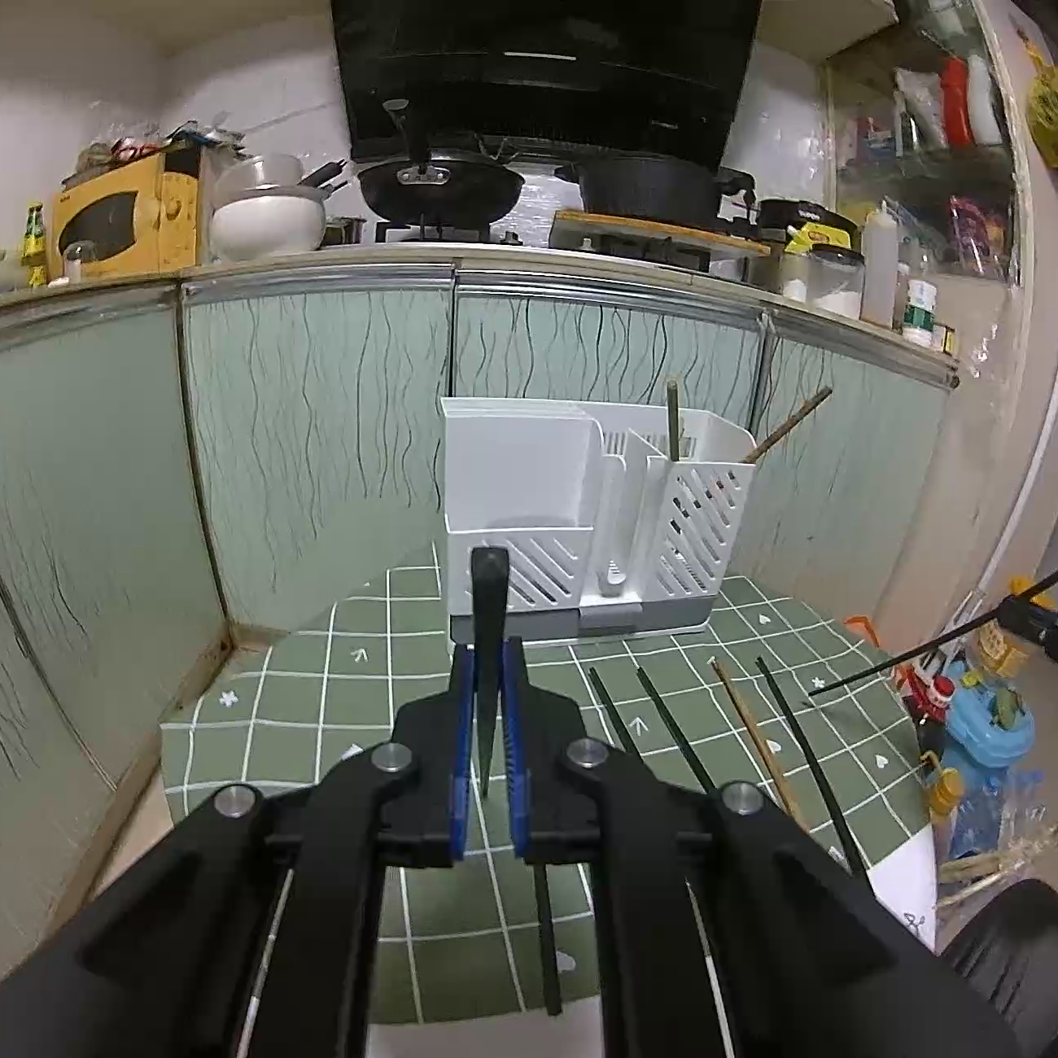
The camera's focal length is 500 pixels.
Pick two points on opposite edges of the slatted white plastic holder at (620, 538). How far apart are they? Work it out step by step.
Real size ~ 18.6 cm
Edges: (597, 402), (603, 632)
Apparent size = sqrt((603 - 597)**2 + (632 - 402)**2) = 230 px
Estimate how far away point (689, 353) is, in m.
0.63
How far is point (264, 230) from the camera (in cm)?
58.1
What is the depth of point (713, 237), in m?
0.68
